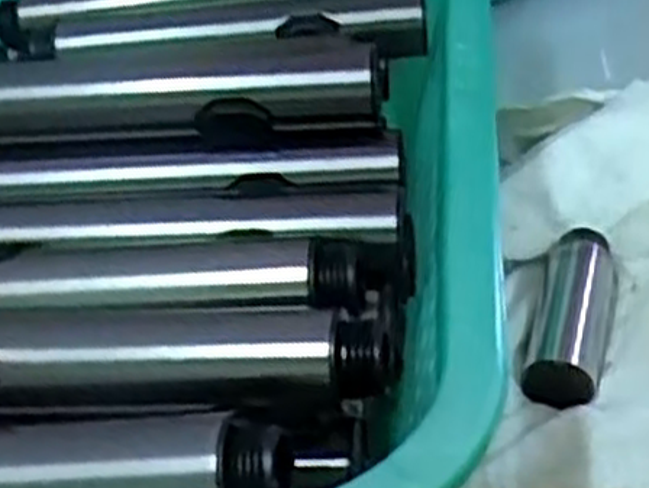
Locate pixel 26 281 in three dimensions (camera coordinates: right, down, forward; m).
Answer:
(-0.082, 0.010, 0.293)

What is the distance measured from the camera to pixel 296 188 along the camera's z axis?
32.0cm

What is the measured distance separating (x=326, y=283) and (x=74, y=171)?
101mm

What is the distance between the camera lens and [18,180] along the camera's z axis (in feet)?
1.099

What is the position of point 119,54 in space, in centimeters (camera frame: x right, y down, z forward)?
(-7.8, -7.2, 40.3)

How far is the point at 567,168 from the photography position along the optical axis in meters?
0.418

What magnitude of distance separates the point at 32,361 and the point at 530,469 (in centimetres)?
15.7

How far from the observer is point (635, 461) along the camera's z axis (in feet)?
1.078

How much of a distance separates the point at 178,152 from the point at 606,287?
0.173m

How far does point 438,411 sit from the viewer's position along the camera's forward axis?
0.235 m

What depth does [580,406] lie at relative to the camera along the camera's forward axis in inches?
13.90

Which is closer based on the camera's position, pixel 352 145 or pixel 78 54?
pixel 352 145

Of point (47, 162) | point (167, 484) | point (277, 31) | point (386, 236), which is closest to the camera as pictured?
point (167, 484)

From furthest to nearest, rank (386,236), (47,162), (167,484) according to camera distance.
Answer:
1. (47,162)
2. (386,236)
3. (167,484)

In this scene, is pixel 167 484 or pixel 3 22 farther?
pixel 3 22

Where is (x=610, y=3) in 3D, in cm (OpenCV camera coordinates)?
(21.2, -17.8, 78.5)

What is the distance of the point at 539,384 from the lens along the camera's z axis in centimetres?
35.4

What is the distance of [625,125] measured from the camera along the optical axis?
422 mm

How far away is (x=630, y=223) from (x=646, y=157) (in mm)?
28

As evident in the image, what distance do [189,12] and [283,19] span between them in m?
0.038

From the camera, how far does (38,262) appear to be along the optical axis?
0.979ft

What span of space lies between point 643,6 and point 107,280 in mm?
662
